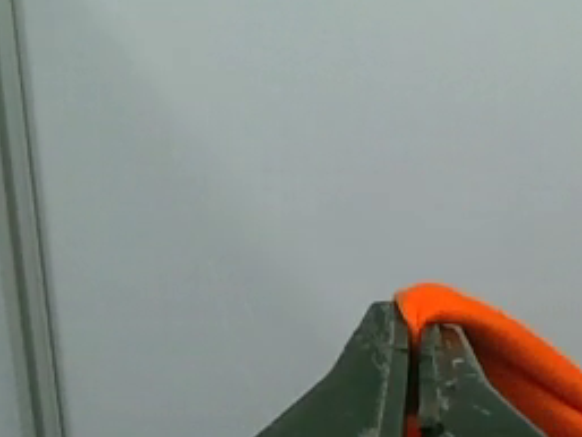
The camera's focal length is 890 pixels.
Q1. Camera-to-spot at (x=87, y=195) range, in meters? Roughly is fine. Leave out the unit.
A1. 0.80

Q2. What's the depth to the spot at (x=499, y=243), in meters? Roughly is fine. Leave out the unit.
A2. 0.79

Q3. Tell me the distance from the camera to the spot at (x=84, y=28). [meters] Roughly is fine. Leave out the unit.
A3. 0.77

Q4. Depth reading at the spot at (x=540, y=322), in meters? Roughly is fine. Leave out the unit.
A4. 0.80

Q5. Kindly provide the distance between the spot at (x=499, y=243) and the spot at (x=87, y=195). [meters] Roughly is fine. Leave out the unit.
A5. 0.37

Q6. Any idea how far the spot at (x=467, y=23) is from the spot at (x=268, y=372), in meters? Roughly is fine. Leave out the unit.
A6. 0.36

